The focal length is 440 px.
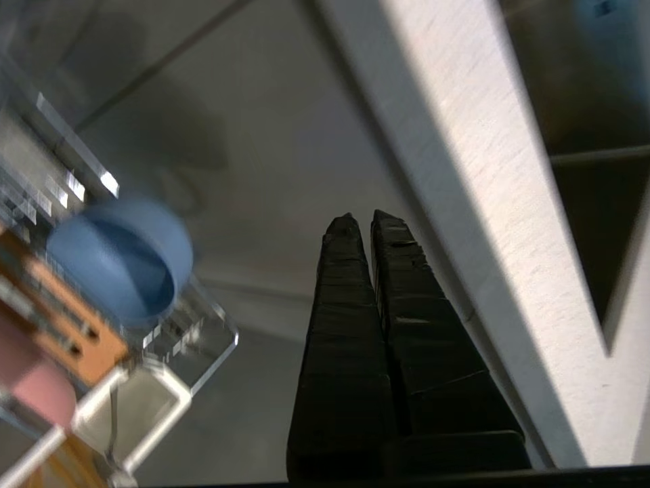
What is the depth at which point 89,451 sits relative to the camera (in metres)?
0.345

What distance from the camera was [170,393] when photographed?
0.400 metres

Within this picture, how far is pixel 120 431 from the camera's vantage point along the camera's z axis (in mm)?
375

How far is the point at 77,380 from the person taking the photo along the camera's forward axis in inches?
13.88

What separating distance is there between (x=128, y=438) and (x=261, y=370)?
0.526 ft

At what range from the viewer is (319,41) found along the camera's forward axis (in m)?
0.260

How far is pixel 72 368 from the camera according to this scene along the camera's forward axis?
0.344 metres

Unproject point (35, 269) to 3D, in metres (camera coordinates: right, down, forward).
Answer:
(-0.216, 0.019, 0.331)

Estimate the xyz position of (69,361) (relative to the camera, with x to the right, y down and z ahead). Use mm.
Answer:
(-198, 91, 343)

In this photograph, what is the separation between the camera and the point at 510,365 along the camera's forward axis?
36.6cm

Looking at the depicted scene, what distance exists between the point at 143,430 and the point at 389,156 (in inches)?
12.08

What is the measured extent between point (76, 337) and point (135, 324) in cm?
4.4

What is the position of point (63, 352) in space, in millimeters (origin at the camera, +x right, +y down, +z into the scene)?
(-203, 84, 343)

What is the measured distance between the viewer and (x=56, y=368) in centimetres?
33.1

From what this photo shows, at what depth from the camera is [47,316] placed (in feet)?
1.106
